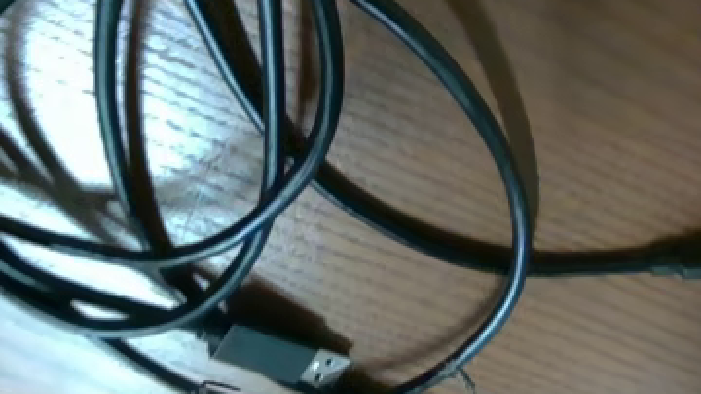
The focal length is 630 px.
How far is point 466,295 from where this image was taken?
17.5cm

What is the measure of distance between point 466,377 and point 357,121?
0.09m

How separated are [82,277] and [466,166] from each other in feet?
0.34

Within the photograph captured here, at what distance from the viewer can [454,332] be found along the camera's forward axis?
0.18 m

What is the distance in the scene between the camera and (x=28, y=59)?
0.445 ft

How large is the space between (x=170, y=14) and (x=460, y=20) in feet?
0.20

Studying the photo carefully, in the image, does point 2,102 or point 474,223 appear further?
point 474,223

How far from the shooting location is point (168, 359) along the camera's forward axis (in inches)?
7.14

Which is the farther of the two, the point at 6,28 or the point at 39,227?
the point at 39,227

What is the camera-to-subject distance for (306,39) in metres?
0.14

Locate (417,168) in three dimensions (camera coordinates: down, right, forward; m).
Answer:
(-0.007, 0.016, 0.155)

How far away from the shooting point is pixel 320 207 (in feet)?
0.52

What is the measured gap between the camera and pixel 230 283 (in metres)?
0.15

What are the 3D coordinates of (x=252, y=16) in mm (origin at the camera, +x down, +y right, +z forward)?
(-38, -21, 134)

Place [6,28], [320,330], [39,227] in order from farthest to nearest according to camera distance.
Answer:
1. [320,330]
2. [39,227]
3. [6,28]

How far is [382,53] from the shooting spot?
14.0 cm

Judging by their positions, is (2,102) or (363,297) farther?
(363,297)

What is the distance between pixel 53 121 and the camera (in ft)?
0.47

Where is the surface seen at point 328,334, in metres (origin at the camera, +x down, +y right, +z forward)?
(0.040, -0.007, 0.179)

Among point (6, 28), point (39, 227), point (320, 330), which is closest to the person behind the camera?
point (6, 28)

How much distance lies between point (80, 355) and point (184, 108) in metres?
0.09

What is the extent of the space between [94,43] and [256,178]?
0.05m

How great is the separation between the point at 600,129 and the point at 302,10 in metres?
0.07
